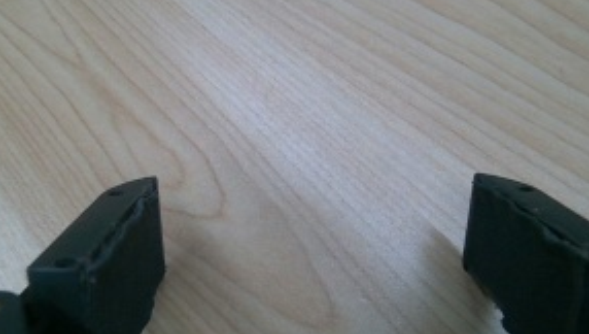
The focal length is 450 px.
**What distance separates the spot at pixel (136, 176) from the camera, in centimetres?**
11.6

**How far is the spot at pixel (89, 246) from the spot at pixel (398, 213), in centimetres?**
7.4

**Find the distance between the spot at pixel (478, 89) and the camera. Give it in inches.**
5.3

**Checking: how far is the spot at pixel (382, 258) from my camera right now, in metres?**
0.107

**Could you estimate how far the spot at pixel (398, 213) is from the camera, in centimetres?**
11.3

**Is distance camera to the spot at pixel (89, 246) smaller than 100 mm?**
Yes.

